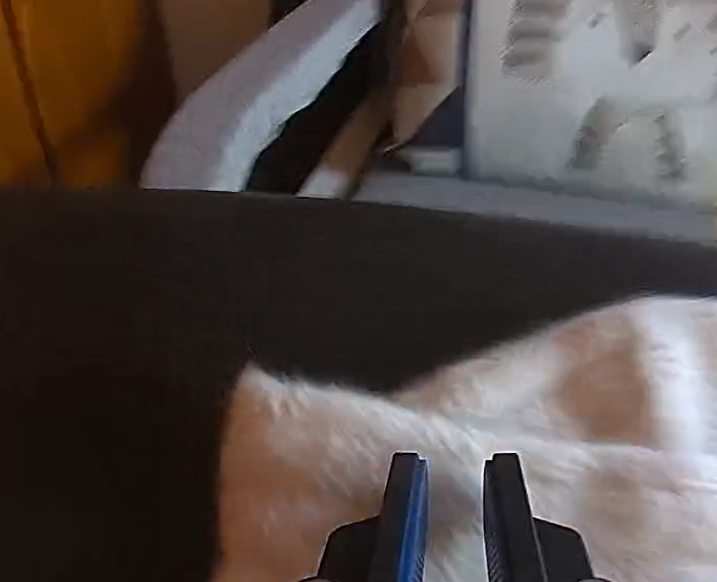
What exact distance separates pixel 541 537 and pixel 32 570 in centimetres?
16.1

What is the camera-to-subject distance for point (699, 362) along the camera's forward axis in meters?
0.162

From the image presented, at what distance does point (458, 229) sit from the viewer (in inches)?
10.26

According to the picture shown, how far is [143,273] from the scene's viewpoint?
0.867 ft

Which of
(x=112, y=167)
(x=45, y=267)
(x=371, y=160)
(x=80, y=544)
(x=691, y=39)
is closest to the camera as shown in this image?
(x=80, y=544)

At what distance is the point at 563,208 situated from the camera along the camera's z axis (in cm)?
58.3

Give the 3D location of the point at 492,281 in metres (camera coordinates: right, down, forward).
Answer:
(0.050, -0.004, 0.235)

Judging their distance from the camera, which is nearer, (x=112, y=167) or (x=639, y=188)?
(x=639, y=188)

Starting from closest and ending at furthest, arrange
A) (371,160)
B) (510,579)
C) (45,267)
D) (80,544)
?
(510,579) → (80,544) → (45,267) → (371,160)

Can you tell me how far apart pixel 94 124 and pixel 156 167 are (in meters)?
0.701

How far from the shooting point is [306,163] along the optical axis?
2.671 ft

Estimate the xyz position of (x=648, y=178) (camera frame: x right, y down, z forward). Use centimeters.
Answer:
(27.4, -11.0, 55.4)

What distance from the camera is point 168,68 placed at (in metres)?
1.148

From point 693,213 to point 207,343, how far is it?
51.9cm

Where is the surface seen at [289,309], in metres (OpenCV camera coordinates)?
(-0.026, 0.007, 0.237)

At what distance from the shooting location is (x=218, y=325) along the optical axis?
0.774 ft

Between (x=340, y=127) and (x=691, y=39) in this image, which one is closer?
(x=691, y=39)

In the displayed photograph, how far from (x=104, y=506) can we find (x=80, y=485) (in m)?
0.013

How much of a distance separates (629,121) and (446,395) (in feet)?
1.527

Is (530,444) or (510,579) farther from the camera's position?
(530,444)

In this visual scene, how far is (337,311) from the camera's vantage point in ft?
0.766

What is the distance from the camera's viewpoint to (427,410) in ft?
0.552

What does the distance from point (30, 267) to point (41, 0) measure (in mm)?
730
